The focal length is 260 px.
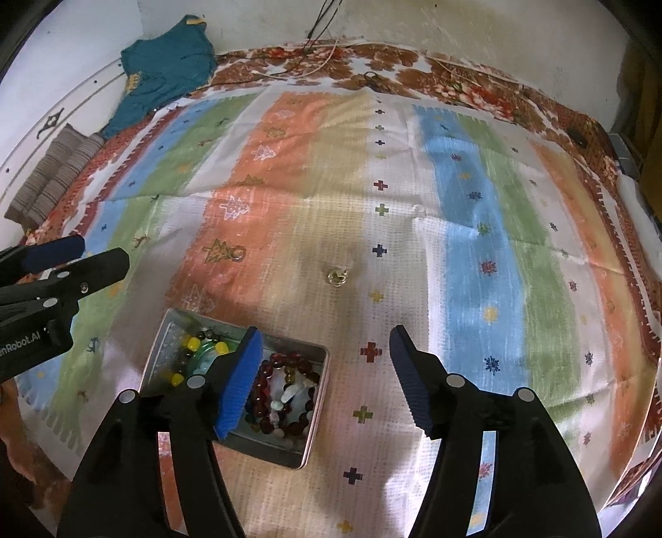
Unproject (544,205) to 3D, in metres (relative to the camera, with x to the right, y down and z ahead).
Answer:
(0.399, -0.121, 0.337)

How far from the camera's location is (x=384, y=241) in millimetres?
289

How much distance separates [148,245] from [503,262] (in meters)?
0.474

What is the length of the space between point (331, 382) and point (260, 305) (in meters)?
0.106

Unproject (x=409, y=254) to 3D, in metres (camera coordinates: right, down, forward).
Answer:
(0.089, -0.018, 0.276)

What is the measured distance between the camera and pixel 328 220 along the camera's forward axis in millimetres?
306

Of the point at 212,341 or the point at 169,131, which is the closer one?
the point at 212,341

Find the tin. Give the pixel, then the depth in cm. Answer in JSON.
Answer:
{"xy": [318, 397], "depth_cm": 15.3}

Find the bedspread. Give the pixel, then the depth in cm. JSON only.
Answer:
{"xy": [476, 248], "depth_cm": 28.1}

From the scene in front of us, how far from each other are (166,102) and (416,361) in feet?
3.036

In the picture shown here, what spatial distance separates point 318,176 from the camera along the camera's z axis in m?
0.343

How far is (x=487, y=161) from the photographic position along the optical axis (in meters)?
0.384

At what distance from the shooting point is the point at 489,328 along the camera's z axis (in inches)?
9.31

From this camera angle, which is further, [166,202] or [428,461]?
[166,202]

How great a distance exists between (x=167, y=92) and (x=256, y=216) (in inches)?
27.99

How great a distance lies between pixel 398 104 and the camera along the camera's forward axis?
48.0cm

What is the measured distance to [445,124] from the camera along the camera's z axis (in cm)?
44.3

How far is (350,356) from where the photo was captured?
8.87 inches
